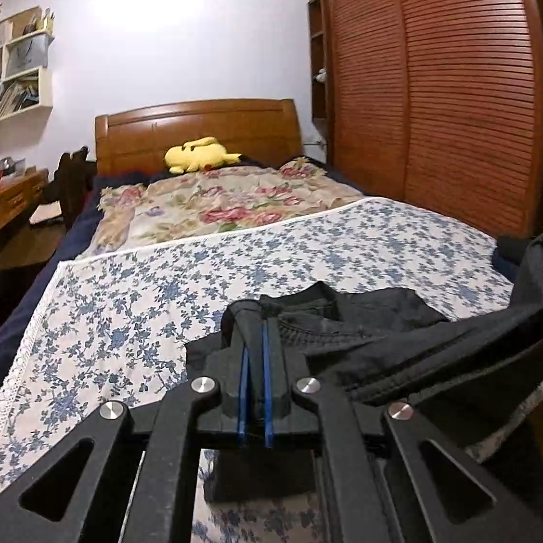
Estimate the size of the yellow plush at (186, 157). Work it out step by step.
True span ≈ 38.3 cm
Edge pixels: (165, 163), (225, 148)
Span in the image = √((225 − 165)² + (163 − 148)²) = 62 px
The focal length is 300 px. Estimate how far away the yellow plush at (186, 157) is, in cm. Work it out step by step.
Distance from the camera = focal length × true span / span in the image = 300 × 38.3 / 62 = 185.3 cm
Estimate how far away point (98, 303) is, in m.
0.64
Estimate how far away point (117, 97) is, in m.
1.65
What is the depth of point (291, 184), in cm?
160.1
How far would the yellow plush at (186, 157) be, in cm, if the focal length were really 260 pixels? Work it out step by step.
Distance from the camera = focal length × true span / span in the image = 260 × 38.3 / 62 = 160.6 cm
